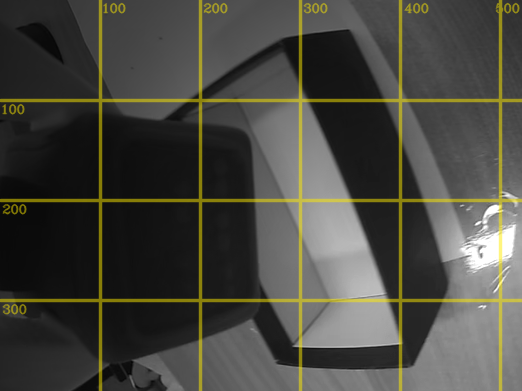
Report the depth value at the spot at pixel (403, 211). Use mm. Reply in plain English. About 273 millimeters.
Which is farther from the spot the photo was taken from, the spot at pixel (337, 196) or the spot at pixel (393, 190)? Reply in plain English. The spot at pixel (337, 196) lies farther out.
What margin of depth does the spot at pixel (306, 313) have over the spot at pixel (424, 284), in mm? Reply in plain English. 94 millimeters more distance.
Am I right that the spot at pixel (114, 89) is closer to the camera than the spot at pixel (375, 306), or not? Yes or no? No
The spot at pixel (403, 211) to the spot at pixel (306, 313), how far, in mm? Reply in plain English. 157 millimeters or so.
